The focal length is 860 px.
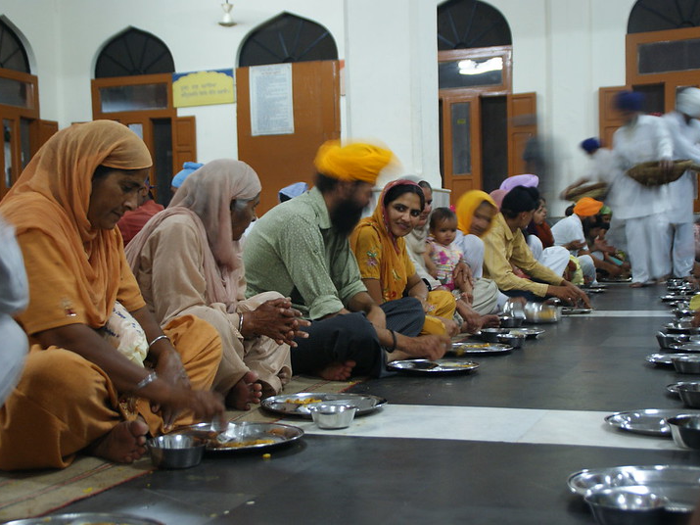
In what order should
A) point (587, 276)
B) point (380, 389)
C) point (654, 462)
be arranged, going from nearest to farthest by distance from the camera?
point (654, 462) < point (380, 389) < point (587, 276)

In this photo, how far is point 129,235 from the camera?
13.8 ft

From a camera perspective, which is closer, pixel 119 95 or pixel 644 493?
pixel 644 493

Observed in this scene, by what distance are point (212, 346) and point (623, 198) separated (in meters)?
5.14

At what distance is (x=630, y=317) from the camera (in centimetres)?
549

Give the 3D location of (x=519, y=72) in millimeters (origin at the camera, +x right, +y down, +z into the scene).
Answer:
(1962, -2195, 9989)

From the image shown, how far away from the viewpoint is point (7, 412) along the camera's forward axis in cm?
204

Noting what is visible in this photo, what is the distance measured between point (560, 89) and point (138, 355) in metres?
8.39

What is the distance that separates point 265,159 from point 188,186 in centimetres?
733

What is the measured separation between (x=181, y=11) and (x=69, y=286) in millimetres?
9105

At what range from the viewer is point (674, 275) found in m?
8.76

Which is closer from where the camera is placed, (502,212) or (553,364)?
(553,364)

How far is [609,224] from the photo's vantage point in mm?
9717

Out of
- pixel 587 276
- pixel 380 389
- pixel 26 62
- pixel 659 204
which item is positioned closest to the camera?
pixel 380 389

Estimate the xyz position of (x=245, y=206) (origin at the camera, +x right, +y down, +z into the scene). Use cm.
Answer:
(-37, -20, 306)

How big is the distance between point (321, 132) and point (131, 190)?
7.96 meters

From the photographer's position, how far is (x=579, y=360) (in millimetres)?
3734

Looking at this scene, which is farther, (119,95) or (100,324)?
(119,95)

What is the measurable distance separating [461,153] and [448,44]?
1.29m

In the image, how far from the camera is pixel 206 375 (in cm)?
254

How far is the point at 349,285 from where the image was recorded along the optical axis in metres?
3.60

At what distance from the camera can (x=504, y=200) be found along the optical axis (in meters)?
5.41

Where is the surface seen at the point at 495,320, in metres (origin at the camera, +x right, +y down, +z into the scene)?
(0.81, 0.32, 4.81)
